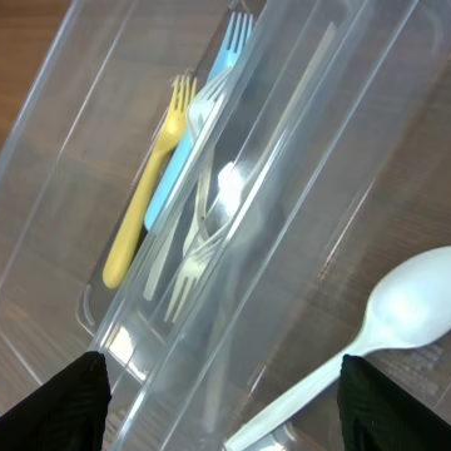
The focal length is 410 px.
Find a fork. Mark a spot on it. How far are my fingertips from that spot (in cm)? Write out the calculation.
Where the fingertips would meet: pixel (222, 373), depth: about 9.5 cm
Fork: pixel (124, 243), depth: about 28.8 cm
Ahead = object depth - fingertip depth = 28.8 - 9.5 = 19.3 cm
Right of the fingertips: about -7.0 cm
Down from the fingertips: about -2.1 cm
Total distance = sqrt(ahead^2 + right^2 + down^2) = sqrt(19.3^2 + (-7.0)^2 + (-2.1)^2) = 20.6 cm
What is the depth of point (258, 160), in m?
0.261
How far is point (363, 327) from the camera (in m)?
0.209
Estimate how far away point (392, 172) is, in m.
0.221
